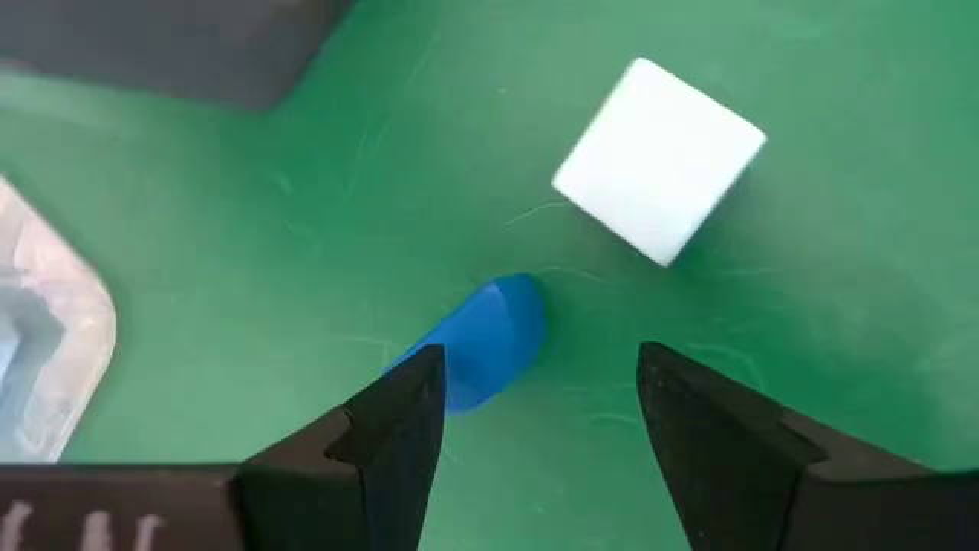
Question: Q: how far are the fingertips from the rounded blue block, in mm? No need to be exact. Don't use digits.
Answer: eighteen millimetres

